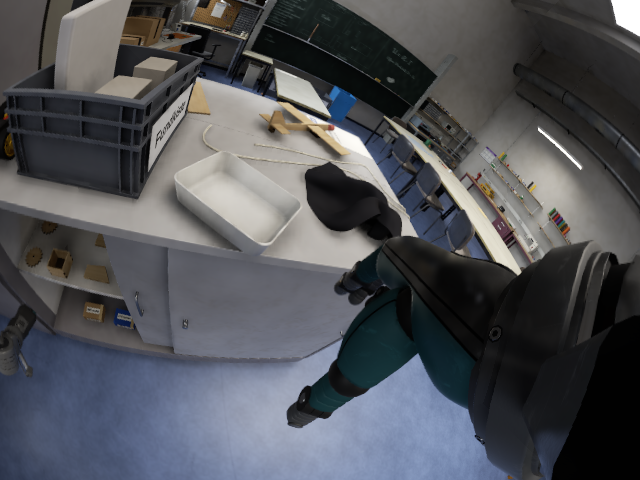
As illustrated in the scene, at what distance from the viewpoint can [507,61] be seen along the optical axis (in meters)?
4.10

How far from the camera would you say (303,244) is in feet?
1.49

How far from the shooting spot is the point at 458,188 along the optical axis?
330.7 cm

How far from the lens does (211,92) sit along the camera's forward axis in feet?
2.29

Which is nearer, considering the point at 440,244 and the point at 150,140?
the point at 150,140

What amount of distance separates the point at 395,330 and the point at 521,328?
0.167ft

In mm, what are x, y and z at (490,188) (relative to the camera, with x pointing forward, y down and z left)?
(5234, -1375, -4553)

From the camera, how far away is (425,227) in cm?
347.9

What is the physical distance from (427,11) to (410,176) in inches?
160.90

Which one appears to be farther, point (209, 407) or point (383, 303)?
point (209, 407)

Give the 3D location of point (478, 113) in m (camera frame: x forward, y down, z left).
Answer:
(5.593, -3.891, -4.876)

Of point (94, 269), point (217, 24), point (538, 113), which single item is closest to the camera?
point (94, 269)

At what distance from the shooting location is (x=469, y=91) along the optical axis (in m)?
5.00

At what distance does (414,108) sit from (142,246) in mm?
6391

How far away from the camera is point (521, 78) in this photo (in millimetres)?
4484

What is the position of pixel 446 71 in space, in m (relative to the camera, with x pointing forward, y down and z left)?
(4.305, -4.103, -3.080)

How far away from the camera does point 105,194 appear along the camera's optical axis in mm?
284

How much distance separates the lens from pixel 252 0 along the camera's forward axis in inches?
102.15

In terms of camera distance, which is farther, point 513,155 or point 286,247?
point 513,155

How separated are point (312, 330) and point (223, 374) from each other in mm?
617

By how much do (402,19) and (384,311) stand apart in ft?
20.22

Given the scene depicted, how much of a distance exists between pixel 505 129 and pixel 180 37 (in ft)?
26.51

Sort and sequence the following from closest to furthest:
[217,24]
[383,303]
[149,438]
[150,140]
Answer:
[383,303] → [150,140] → [149,438] → [217,24]
